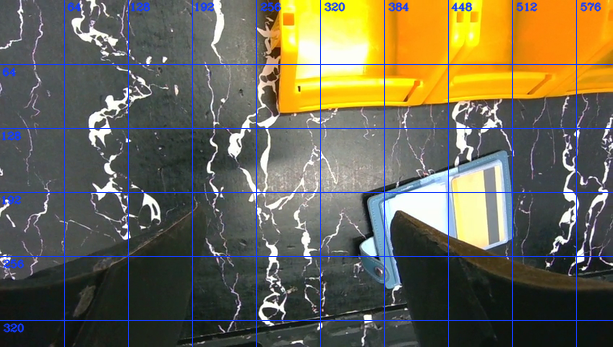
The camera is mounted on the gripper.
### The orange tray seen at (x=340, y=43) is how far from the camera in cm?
26.3 centimeters

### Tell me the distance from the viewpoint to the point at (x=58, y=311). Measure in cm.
6.1 centimeters

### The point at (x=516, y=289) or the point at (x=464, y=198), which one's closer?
the point at (x=516, y=289)

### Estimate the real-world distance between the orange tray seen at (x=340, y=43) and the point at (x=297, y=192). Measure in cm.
13.4 centimeters

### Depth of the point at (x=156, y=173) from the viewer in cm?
26.1 centimeters

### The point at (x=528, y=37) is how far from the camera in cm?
27.6 centimeters

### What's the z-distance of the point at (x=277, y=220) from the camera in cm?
29.1 centimeters

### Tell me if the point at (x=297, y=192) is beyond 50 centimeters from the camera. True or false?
false

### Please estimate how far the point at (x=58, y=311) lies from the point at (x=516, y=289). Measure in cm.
9.1 centimeters

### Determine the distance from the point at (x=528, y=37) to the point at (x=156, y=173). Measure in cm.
34.7 centimeters

